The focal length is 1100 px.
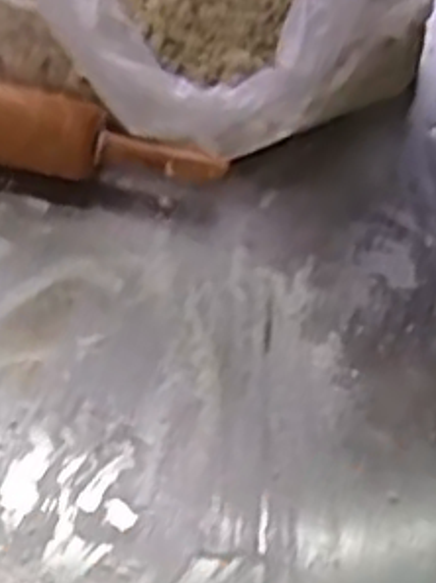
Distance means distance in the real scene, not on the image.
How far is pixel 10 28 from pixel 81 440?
31.9cm

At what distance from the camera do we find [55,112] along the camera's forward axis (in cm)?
74.2

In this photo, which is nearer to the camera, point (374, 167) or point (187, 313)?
point (187, 313)

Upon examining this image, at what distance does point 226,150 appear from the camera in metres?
0.763

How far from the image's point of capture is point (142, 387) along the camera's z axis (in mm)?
696

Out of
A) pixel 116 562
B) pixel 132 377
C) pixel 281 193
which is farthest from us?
pixel 281 193

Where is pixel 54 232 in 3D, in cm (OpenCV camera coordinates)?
(-11.3, -4.1, 75.8)

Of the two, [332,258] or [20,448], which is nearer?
[20,448]

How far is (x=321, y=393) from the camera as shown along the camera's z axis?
2.345 ft

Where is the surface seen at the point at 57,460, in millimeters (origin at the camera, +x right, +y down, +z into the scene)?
(-97, 102, 659)

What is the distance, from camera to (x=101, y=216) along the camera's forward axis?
77.1 centimetres

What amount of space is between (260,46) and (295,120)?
0.065 m

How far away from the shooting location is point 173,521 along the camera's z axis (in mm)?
649

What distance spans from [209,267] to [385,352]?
0.130 m

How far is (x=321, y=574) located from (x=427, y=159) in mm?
336

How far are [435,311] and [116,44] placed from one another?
276mm

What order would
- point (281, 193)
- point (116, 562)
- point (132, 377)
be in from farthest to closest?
point (281, 193), point (132, 377), point (116, 562)

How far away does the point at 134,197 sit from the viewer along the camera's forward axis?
2.612 feet

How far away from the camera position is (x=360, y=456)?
687 mm

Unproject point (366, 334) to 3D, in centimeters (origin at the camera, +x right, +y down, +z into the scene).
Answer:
(9.8, 2.9, 74.2)

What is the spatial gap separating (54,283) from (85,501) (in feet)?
0.520

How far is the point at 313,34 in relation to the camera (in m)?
0.715

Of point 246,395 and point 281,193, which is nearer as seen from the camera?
point 246,395
